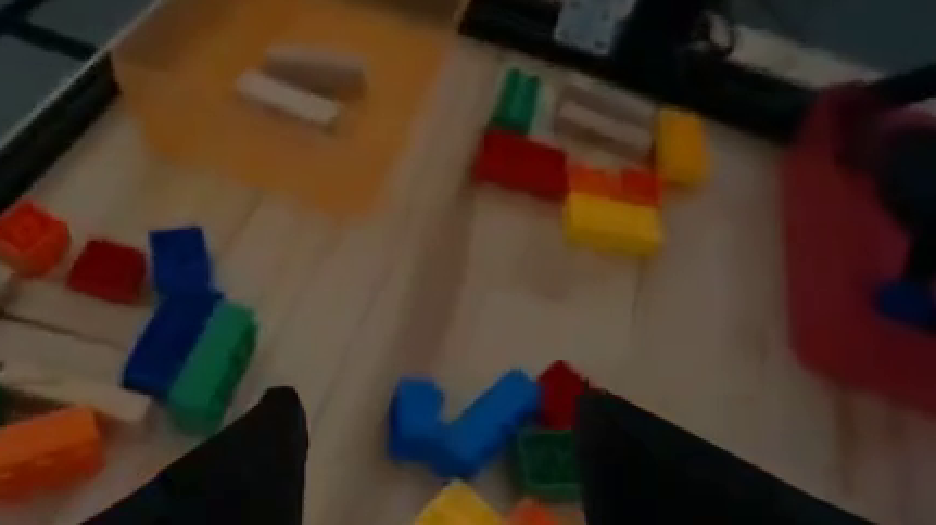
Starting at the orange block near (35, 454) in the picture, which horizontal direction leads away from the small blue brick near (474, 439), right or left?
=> left
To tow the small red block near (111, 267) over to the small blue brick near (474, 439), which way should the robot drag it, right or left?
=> right
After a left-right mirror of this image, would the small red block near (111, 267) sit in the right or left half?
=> right
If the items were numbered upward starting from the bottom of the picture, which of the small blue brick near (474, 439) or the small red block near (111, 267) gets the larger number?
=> the small red block
